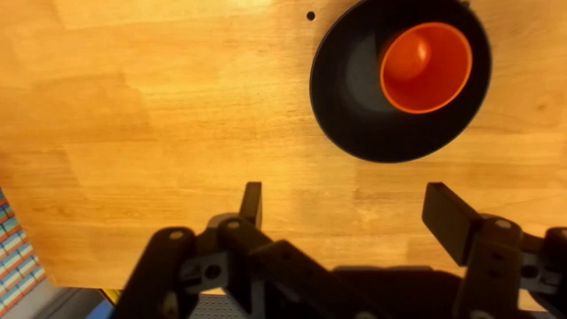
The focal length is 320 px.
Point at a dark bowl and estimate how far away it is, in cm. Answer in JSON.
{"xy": [376, 137], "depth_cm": 38.8}
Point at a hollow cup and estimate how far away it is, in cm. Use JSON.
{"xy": [436, 79], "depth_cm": 33.6}
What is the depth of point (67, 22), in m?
0.405
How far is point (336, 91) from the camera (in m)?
0.387
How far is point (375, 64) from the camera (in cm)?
37.5
